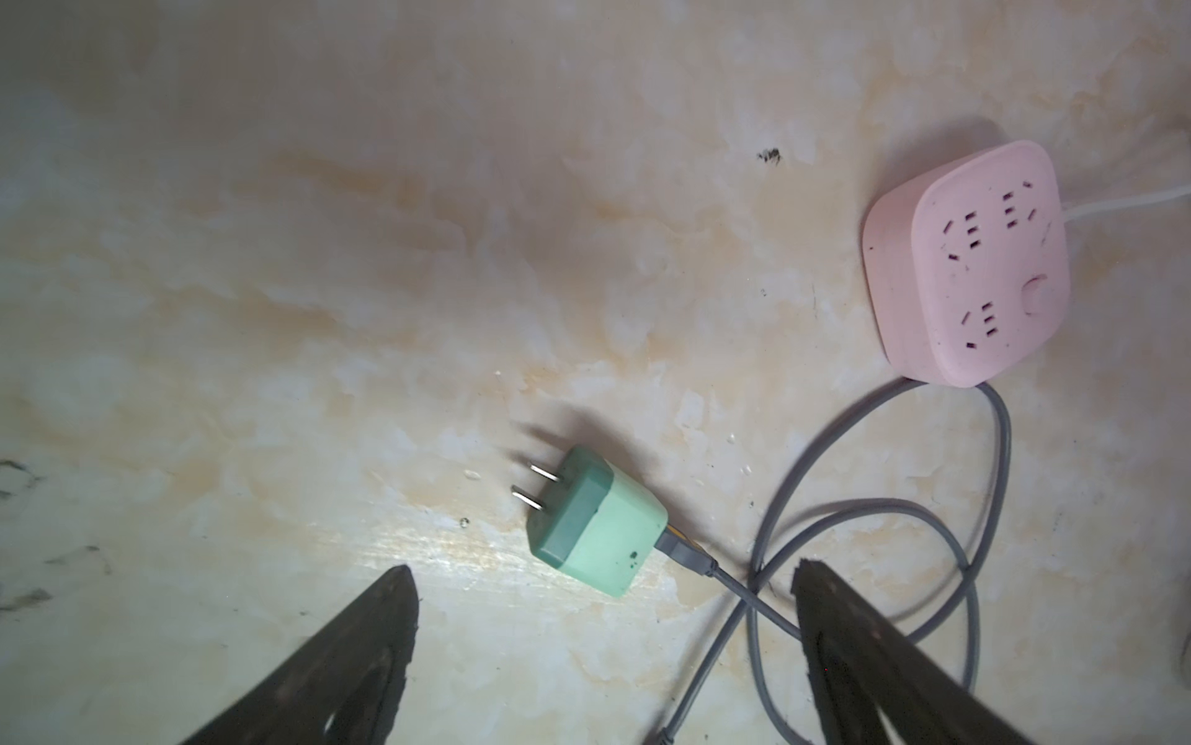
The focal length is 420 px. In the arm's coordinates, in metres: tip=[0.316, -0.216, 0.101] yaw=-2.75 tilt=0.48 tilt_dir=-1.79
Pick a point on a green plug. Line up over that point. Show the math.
Green plug: at (597, 518)
Where the gripper would land: (541, 465)
Gap right in the image ≈ 0.017 m
Gap up in the image ≈ -0.014 m
Image right, in the arm's axes = (cos(yaw), sin(yaw)) = (cos(-2.75), sin(-2.75)) = (-0.924, -0.382)
Image up, in the arm's axes = (-sin(yaw), cos(yaw)) = (0.382, -0.924)
Move = gap right × image right + gap up × image up = 0.017 × (-0.924, -0.382) + (-0.014) × (0.382, -0.924) = (-0.021, 0.006) m
New position = tip + move = (0.316, -0.216) + (-0.021, 0.006) = (0.295, -0.210) m
Length of the move = √((-0.021)² + 0.006²) = 0.022 m
Lined up already (within 0.02 m)? 0.022 ≥ 0.02, so no
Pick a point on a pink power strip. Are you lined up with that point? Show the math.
Pink power strip: at (965, 239)
Where the gripper would land: (541, 465)
Gap right in the image ≈ 0.189 m
Gap up in the image ≈ 0.092 m
Image right, in the arm's axes = (cos(yaw), sin(yaw)) = (cos(-2.75), sin(-2.75)) = (-0.924, -0.382)
Image up, in the arm's axes = (-sin(yaw), cos(yaw)) = (0.382, -0.924)
Move = gap right × image right + gap up × image up = 0.189 × (-0.924, -0.382) + 0.092 × (0.382, -0.924) = (-0.139, -0.157) m
New position = tip + move = (0.316, -0.216) + (-0.139, -0.157) = (0.177, -0.373) m
Length of the move = √((-0.139)² + (-0.157)²) = 0.210 m
Lined up (within 0.02 m)? 0.210 ≥ 0.02, so no
